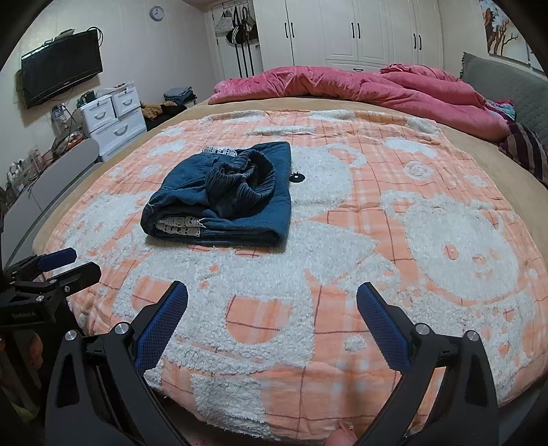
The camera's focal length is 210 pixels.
| how much farther the pink quilt @ column 360, row 85 is than the point at column 411, row 259 | 22.5 inches |
| more remote of the point at column 156, row 177 and the point at column 338, row 310 | the point at column 156, row 177 |
| camera proximity the point at column 147, row 259 vs the point at column 282, row 320 | the point at column 282, row 320 |
